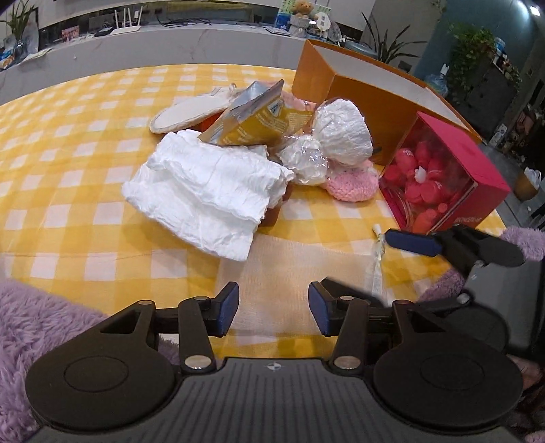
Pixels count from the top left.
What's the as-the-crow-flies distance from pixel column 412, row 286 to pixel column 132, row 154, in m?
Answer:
0.332 meters.
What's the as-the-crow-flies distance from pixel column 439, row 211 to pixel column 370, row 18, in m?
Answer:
2.089 meters.
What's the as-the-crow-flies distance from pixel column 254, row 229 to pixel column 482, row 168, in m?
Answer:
0.251 meters.
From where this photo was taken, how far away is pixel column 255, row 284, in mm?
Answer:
196 millimeters.
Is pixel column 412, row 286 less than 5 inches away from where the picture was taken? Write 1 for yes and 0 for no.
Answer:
0
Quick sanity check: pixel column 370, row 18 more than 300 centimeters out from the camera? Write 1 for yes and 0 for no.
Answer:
0
